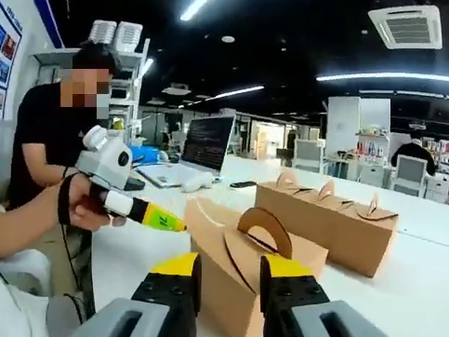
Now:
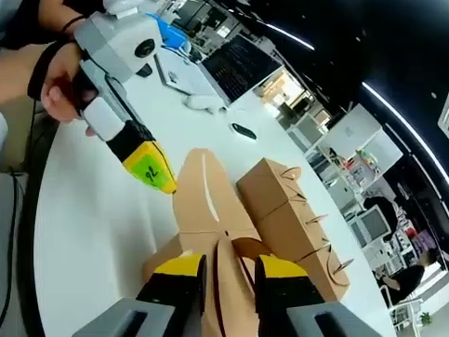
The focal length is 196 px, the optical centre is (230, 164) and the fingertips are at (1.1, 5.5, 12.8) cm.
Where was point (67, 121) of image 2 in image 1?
[96, 229]
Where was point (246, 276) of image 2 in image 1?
[263, 246]
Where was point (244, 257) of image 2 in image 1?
[251, 229]
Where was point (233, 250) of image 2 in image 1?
[239, 232]
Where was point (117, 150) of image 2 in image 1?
[137, 218]
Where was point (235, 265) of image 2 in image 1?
[247, 240]
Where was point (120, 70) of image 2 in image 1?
[116, 178]
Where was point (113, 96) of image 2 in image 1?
[119, 190]
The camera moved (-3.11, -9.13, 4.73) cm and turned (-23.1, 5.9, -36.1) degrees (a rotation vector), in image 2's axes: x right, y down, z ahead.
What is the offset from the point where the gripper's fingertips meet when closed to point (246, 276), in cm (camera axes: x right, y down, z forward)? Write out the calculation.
In image 1: (263, 246)
Lens distortion: too large to triangulate
Depth ≈ 13.7 cm
Right of the camera ≈ 1.3 cm
Down from the camera ≈ 8.9 cm
From the fingertips = (right, down, depth) − fingertips = (1.3, 8.9, 13.7) − (1.1, 5.5, 12.8) = (0.2, 3.4, 0.9) cm
Would closing now pinch that exact spot? no
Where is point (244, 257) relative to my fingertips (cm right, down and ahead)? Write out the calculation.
In image 1: (251, 229)
Lens distortion: small
With the camera's turn undone = (251, 229) rotated by (23.1, -5.9, 36.1) degrees = (215, 146)
Disparity in y = 146 − 257 = -111 px
Pixels from centre = 146 − 164 = -18 px
Depth = (focal length × move down − pixels from centre × move ahead) / disparity = (196 × (-9.13) − (-18) × 4.73) / (-111) = (-1789.48 − (-85.14)) / (-111) = -1704.34 / (-111) = 15.4 cm
Right of the camera ≈ 1.2 cm
Down from the camera ≈ 8.0 cm
From the fingertips = (right, down, depth) − fingertips = (1.2, 8.0, 15.4) − (1.1, 5.5, 12.8) = (0.1, 2.5, 2.6) cm
Would closing now pinch that exact spot? no
